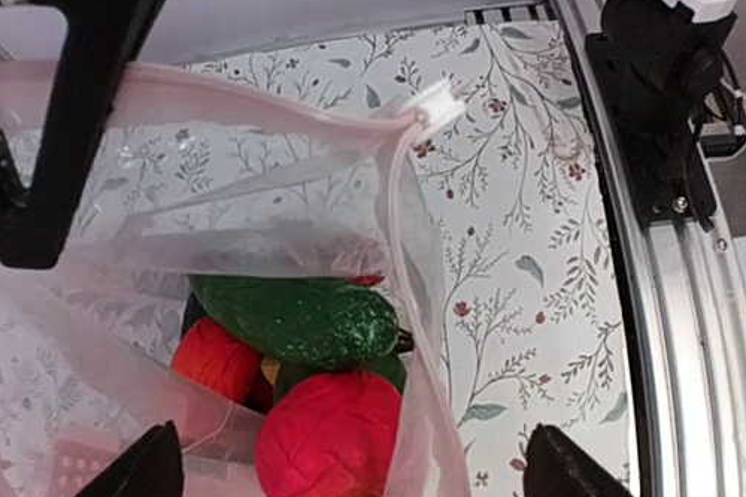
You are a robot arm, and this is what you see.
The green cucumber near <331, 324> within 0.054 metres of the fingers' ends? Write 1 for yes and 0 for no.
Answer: 0
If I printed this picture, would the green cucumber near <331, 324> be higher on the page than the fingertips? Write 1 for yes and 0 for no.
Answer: 1
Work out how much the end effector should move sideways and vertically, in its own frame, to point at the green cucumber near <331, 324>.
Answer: left 0.008 metres, down 0.030 metres
